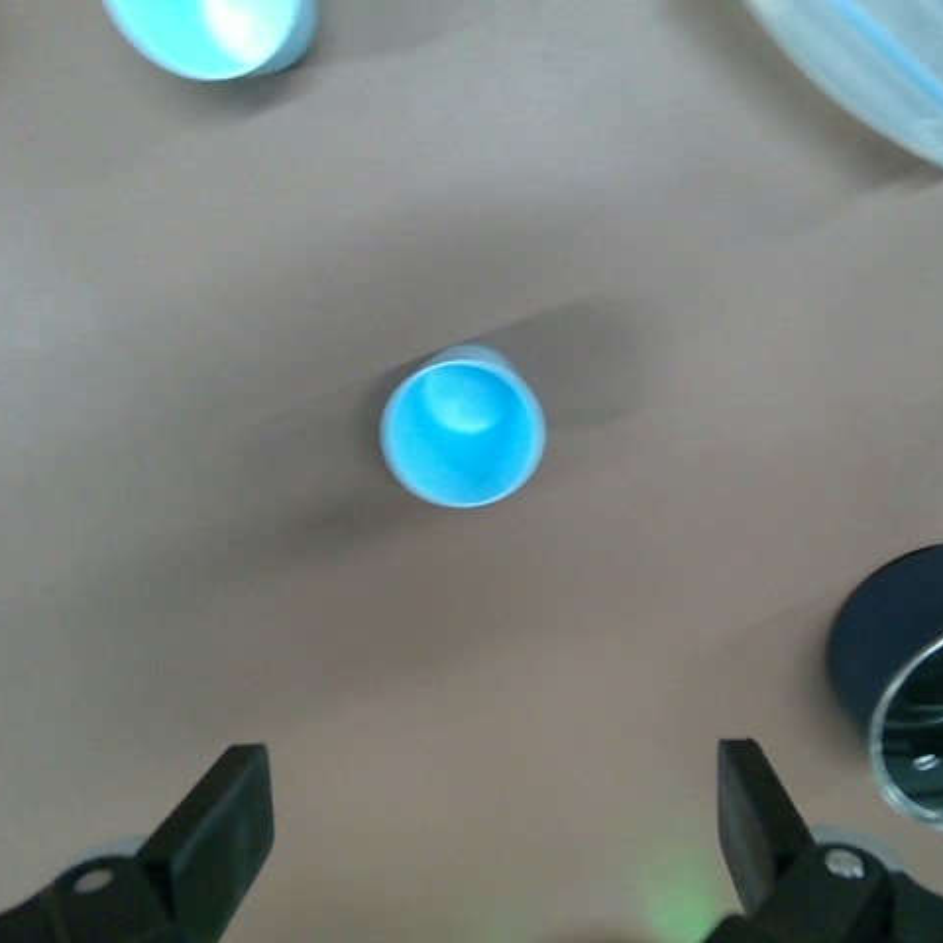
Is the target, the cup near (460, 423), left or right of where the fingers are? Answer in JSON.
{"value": "left"}
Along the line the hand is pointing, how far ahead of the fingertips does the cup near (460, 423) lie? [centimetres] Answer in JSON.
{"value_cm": 30.0}
